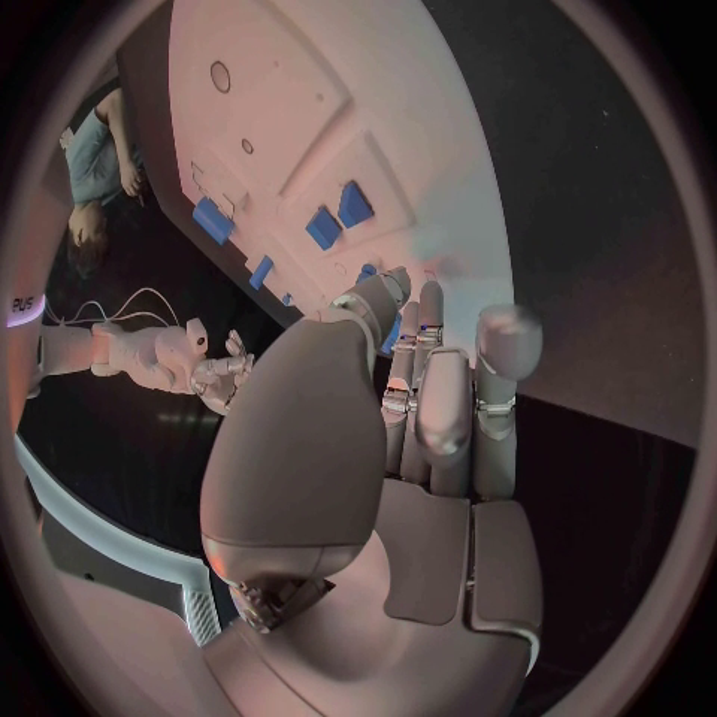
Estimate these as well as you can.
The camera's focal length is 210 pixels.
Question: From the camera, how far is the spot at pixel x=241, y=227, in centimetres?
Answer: 24.1 cm

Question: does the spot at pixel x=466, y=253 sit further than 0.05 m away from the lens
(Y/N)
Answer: Y

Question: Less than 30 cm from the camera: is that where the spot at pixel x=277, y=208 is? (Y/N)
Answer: Y

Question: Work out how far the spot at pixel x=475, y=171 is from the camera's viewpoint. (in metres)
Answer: 0.072 m

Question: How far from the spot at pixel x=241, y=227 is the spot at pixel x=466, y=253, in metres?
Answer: 0.290 m

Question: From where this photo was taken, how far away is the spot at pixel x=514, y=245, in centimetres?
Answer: 9.0 cm

